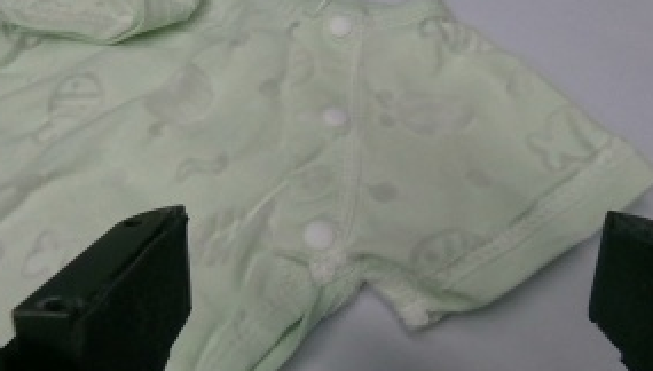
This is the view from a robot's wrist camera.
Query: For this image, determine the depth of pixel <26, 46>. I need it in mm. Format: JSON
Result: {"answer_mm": 218}
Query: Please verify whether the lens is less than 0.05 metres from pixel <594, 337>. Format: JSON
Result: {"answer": false}
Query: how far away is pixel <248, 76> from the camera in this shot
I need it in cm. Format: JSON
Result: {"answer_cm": 19.0}
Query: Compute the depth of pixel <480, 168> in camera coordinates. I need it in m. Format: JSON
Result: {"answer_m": 0.159}
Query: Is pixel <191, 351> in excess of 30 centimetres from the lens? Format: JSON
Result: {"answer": false}
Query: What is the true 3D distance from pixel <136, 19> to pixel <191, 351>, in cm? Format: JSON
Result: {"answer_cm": 13.7}
